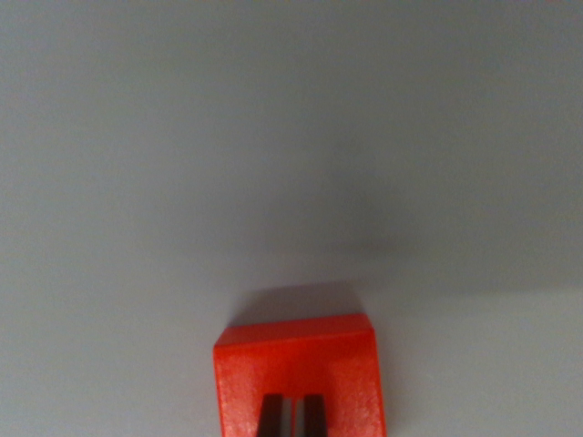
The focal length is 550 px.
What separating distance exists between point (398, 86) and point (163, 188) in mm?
76

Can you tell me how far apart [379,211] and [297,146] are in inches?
1.24

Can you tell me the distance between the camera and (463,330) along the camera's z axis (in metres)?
0.168

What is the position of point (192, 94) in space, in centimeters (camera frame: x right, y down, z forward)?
(-3.0, -3.9, 16.5)

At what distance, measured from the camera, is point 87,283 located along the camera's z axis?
169 millimetres

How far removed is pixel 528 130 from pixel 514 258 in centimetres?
3.8

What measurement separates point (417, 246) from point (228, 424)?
0.074m

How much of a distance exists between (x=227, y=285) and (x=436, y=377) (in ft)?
0.227

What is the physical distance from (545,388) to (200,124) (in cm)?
13.0

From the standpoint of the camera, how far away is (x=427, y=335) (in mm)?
169

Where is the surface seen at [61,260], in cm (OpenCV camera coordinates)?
(-7.0, 1.1, 16.9)

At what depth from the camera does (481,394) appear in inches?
6.68

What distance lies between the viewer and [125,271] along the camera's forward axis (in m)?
0.169

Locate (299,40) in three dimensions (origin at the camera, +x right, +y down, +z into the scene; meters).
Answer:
(0.001, -0.054, 0.164)

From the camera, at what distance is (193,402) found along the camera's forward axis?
171 millimetres

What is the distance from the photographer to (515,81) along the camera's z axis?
0.164 metres

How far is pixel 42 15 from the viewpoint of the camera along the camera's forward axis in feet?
0.539

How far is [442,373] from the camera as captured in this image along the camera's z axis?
0.169m
